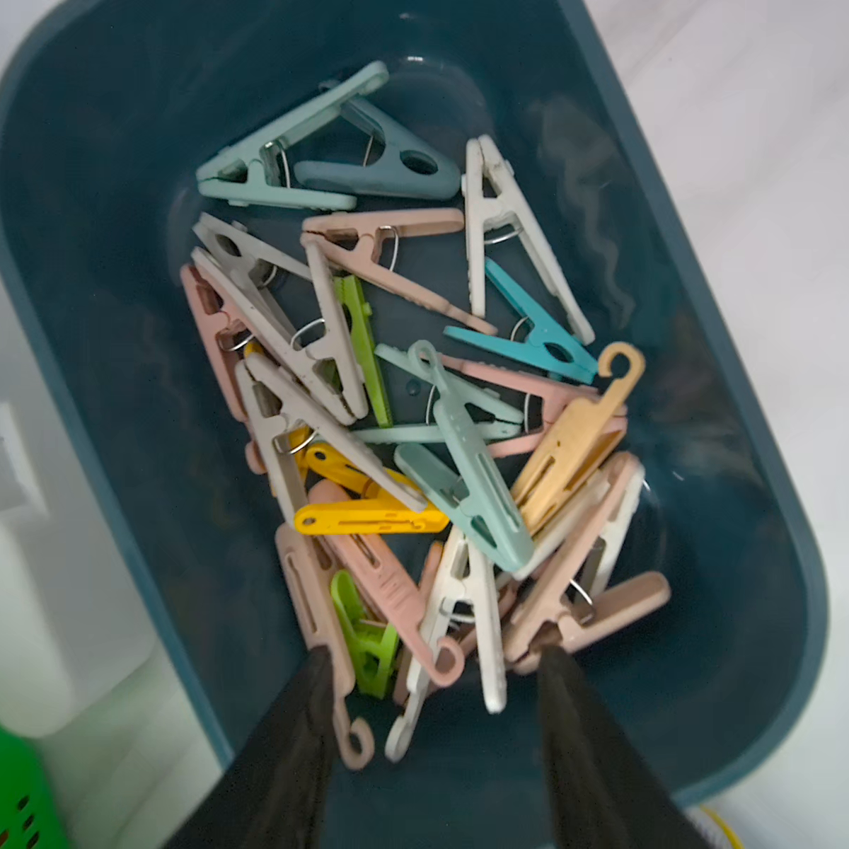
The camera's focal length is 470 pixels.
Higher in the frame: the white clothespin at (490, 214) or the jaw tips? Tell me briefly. In the frame, the white clothespin at (490, 214) appears higher than the jaw tips.
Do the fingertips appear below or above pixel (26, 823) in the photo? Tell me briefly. The fingertips appear above pixel (26, 823) in the photo.
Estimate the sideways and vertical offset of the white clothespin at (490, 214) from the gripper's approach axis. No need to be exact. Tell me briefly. It's 2 cm right and 7 cm up.
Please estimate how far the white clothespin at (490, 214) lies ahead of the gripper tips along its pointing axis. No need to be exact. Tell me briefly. It's 11 cm.
